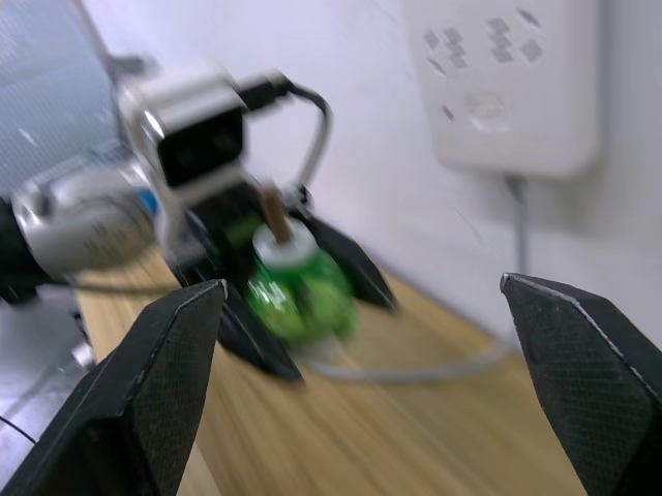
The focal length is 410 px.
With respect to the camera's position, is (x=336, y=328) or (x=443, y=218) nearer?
(x=336, y=328)

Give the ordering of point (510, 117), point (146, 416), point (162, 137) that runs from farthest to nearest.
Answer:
point (510, 117) → point (162, 137) → point (146, 416)

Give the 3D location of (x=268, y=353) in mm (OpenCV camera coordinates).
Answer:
(-23, 39, 150)

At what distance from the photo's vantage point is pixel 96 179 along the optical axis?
9.66 inches

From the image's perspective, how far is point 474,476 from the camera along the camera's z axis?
0.825 ft

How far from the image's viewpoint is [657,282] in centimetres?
21.3

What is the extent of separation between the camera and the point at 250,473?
0.937 ft

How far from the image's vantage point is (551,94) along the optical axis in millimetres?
177

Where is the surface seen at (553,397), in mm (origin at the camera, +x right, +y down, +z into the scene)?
(45, 30, 80)

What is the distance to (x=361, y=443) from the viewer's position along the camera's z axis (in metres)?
0.285

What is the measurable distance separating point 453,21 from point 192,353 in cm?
19.4

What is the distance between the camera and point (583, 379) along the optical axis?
0.072 m

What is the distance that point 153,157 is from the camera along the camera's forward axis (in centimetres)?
16.7

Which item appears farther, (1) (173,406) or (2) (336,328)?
(2) (336,328)

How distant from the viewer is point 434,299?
0.378m

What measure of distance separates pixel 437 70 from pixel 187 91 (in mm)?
129

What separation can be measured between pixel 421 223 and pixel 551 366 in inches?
11.43

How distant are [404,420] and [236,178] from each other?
0.684ft

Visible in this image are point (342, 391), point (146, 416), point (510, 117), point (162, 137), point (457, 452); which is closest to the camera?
point (146, 416)

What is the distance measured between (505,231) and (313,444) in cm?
20.6

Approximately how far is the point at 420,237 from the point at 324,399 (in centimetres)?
16.8

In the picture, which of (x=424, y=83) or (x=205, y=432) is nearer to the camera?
(x=424, y=83)

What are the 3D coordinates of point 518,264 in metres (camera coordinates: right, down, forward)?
(0.135, 0.010, 0.288)
